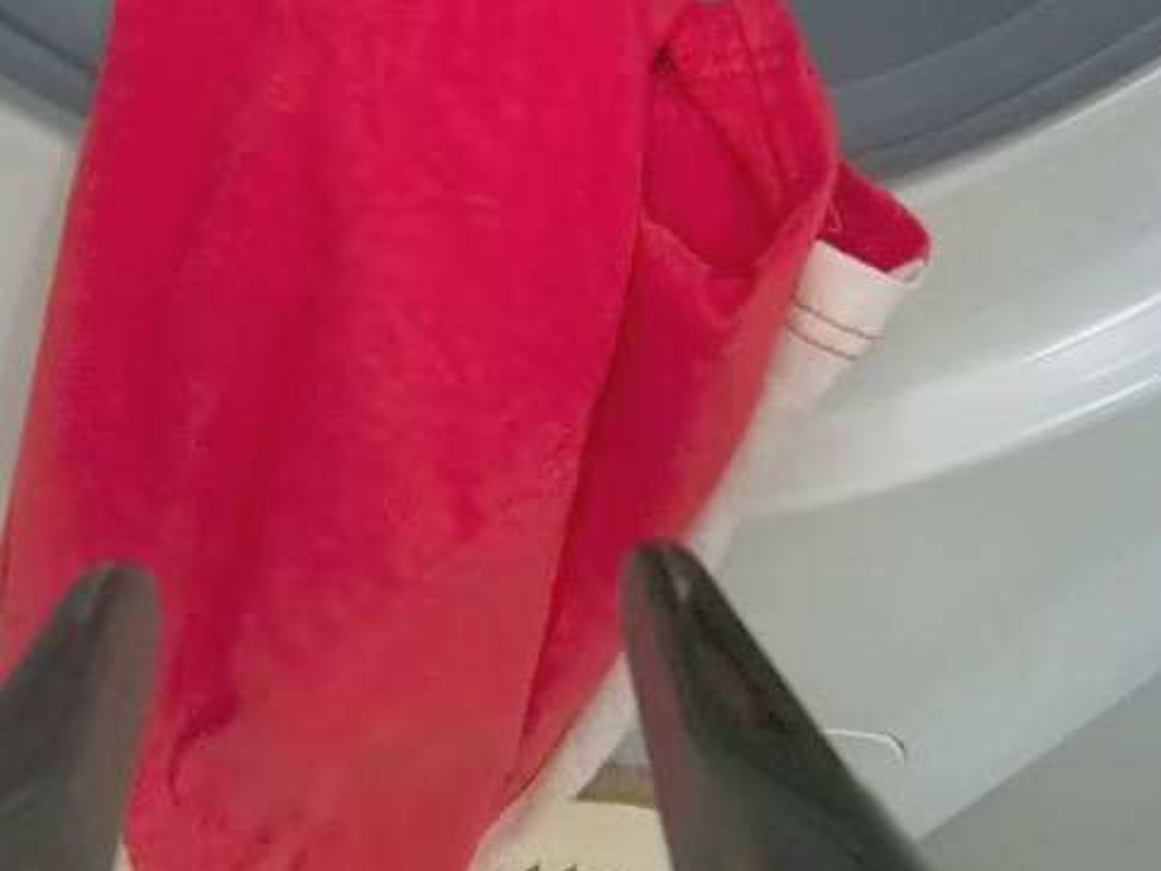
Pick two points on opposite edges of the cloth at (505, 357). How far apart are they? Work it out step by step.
Actual size ≈ 13.2 cm
Edges: (46, 316), (817, 385)
Apparent size = √((817 - 46)² + (385 - 316)²) = 774 px
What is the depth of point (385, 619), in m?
0.197
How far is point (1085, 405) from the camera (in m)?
0.260
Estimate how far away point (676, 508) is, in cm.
20.7
